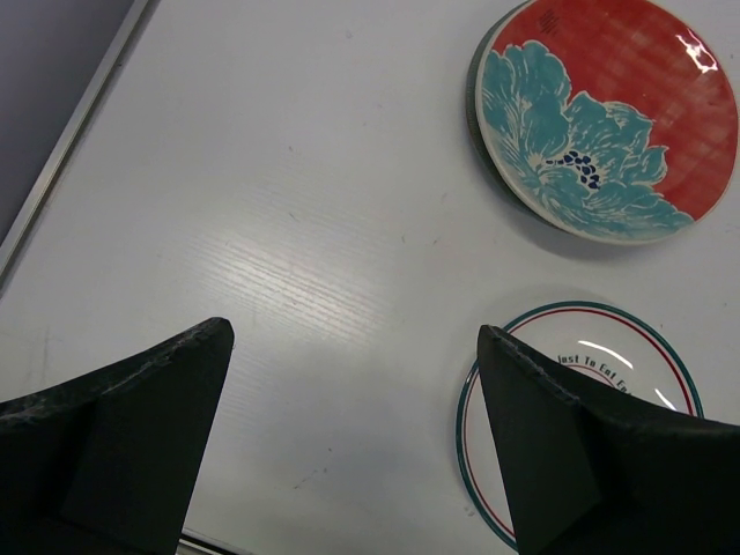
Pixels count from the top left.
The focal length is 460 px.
Q: Where in the image can you see the red plate?
A: 607,116
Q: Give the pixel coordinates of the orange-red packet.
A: not found
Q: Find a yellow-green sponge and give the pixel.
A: yellow-green sponge not found
